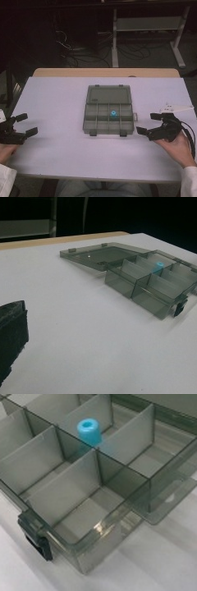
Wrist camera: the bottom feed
Checking: how far is pixel (x=187, y=509) from my camera right now?
(1) 13.8 centimetres
(2) 20.7 centimetres
(3) 31.1 centimetres
(4) 46.7 centimetres
2
I need to know which of the box at (x=80, y=474) and pixel (x=43, y=477) is farther from the camera.
(1) pixel (x=43, y=477)
(2) the box at (x=80, y=474)
1
How far is pixel (x=8, y=482) from me, looking through this camera?
(1) 8.5 centimetres
(2) 21.8 centimetres
(3) 13.6 centimetres
2
Pixel (x=54, y=513) is how far from the camera?
(1) 20.2 centimetres
(2) 28.7 centimetres
1
